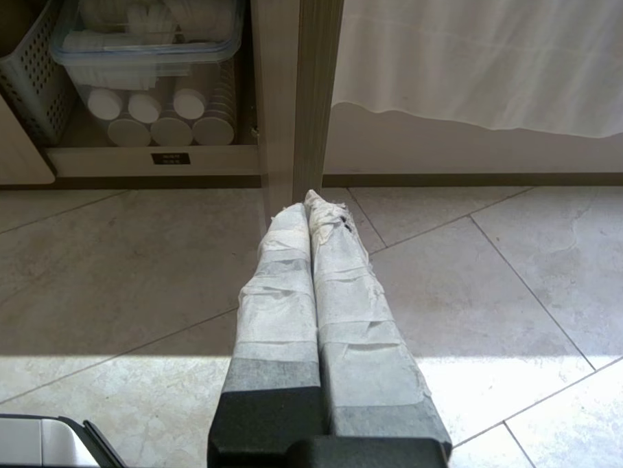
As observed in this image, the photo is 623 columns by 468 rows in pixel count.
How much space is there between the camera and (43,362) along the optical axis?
2.263 feet

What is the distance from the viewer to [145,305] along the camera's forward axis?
0.759 meters

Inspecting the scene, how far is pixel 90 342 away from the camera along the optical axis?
0.713 meters

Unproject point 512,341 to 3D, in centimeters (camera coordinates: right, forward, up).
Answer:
(33.5, 76.8, -18.0)

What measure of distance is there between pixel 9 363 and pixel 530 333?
873 millimetres

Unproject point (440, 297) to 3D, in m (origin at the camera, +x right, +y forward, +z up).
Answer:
(0.227, 0.806, -0.112)

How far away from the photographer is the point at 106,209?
866mm

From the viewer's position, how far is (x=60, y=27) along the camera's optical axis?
0.686 meters

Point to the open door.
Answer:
(312, 93)

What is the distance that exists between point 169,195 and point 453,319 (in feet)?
1.940

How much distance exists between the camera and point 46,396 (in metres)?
0.660

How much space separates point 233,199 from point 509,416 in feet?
2.014

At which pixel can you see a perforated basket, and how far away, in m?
(30,80), 0.731 m

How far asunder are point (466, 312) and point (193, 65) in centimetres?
61.2

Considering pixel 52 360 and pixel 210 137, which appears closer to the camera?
pixel 52 360

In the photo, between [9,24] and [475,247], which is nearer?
[9,24]

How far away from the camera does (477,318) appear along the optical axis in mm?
786

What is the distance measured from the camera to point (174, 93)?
0.745 m

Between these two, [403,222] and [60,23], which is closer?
[60,23]
